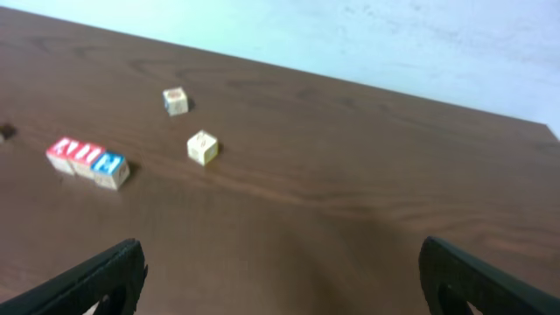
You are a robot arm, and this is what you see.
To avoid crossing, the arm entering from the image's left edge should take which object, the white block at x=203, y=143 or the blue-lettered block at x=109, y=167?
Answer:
the blue-lettered block
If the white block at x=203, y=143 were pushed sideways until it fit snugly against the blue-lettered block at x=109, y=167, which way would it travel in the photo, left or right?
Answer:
left
